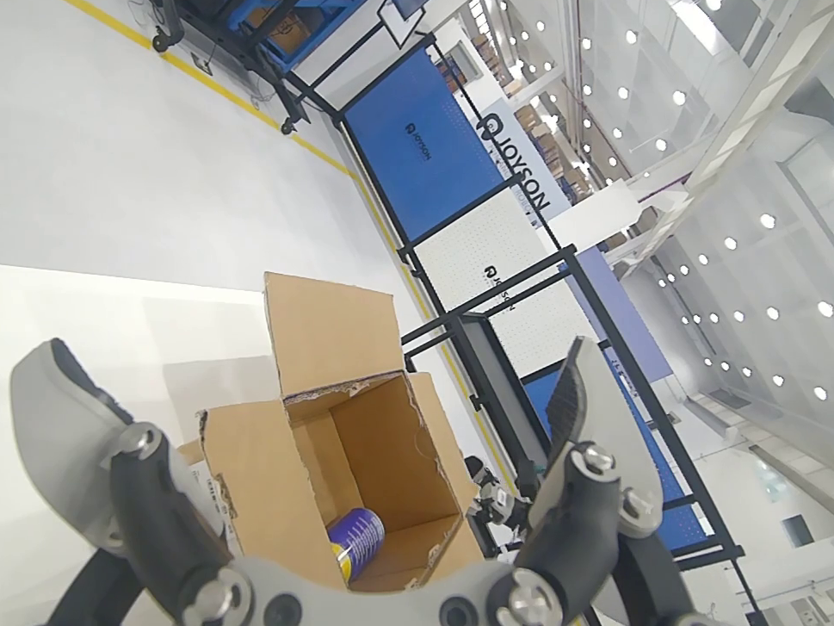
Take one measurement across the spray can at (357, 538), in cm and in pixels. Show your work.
Actual size ≈ 6.6 cm
Edges: (347, 513), (368, 563)
Size in the image = √((368 - 347)² + (563 - 513)²) = 54 px
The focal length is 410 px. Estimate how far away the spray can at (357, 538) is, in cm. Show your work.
Distance = focal length × actual size / size in the image = 410 × 6.6 / 54 = 50.1 cm
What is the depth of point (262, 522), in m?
0.27
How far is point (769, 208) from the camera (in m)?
4.11
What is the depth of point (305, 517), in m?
0.33
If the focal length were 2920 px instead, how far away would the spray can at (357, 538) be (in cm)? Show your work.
Distance = focal length × actual size / size in the image = 2920 × 6.6 / 54 = 356.9 cm
